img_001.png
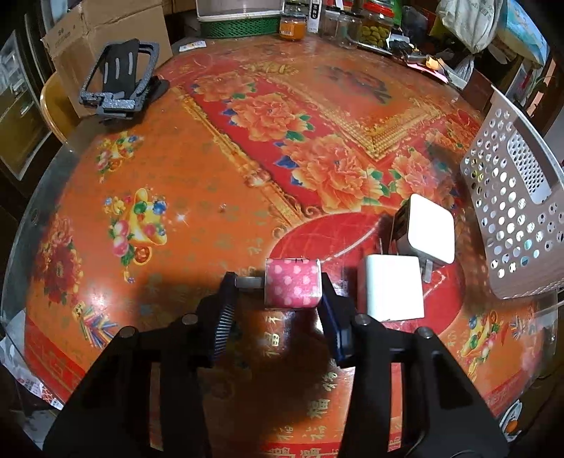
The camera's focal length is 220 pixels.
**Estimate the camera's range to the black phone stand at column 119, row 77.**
18.1 centimetres

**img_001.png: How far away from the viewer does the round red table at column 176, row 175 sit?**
17.7 centimetres

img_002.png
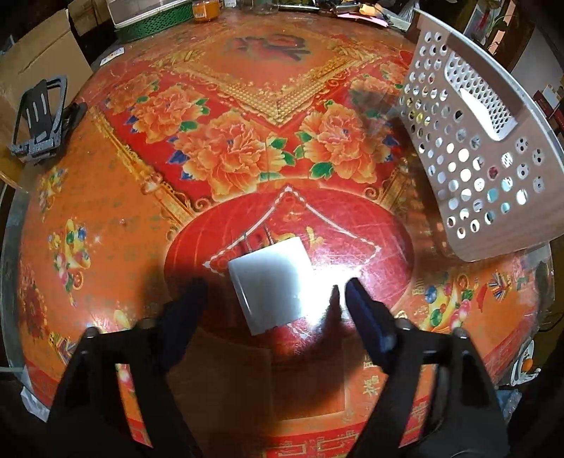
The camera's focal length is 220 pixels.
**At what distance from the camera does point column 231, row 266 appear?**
10.7 centimetres

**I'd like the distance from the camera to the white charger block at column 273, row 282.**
10.5 centimetres

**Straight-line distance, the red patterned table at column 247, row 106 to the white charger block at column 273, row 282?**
16.9 centimetres

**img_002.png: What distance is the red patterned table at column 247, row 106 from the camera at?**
19.0 centimetres

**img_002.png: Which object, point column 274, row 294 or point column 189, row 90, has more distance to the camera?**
point column 189, row 90

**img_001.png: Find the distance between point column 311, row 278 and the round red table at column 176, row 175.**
14.8 centimetres

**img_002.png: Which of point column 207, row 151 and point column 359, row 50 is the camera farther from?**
point column 359, row 50

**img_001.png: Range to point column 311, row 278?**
10.0 centimetres

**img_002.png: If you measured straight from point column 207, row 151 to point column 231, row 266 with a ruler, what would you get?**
10.8 centimetres

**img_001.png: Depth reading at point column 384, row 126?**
22.8 centimetres

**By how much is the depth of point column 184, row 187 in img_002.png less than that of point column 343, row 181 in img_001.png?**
2.5 centimetres

